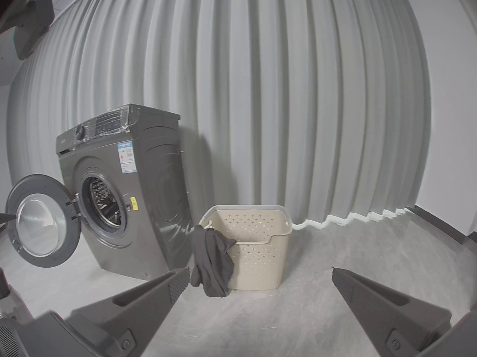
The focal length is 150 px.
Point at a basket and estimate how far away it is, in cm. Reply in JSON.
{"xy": [257, 244], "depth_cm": 57.2}
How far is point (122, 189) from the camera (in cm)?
48.5
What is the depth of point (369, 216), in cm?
126.4
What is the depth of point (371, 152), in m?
1.046
